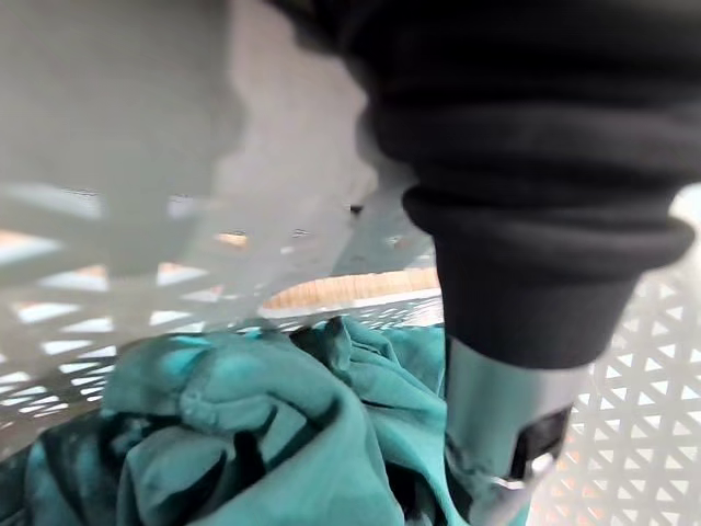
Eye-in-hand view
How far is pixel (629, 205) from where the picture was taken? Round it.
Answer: 5 cm
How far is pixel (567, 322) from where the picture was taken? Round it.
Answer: 6 cm
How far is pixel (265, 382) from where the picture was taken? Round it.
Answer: 10 cm
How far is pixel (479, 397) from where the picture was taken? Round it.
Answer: 8 cm
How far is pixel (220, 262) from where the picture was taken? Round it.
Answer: 8 cm
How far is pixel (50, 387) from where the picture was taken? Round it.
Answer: 12 cm
